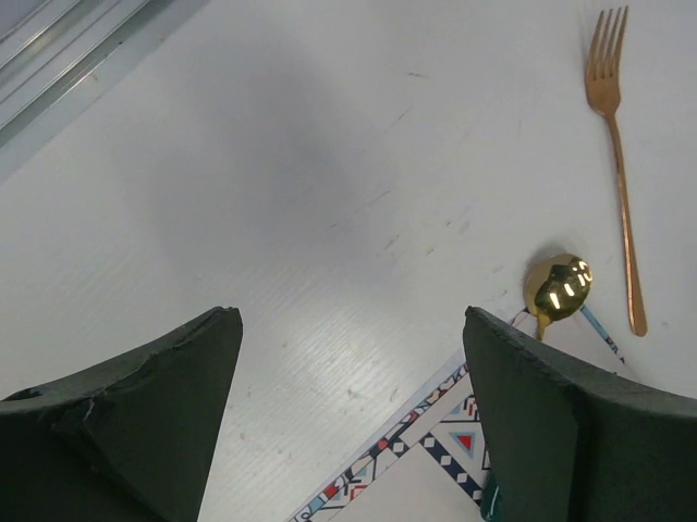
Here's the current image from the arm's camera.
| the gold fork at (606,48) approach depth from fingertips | 0.203m. |
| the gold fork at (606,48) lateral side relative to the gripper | Right. |
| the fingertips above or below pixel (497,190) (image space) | Below. |
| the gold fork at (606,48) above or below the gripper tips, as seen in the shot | Above. |
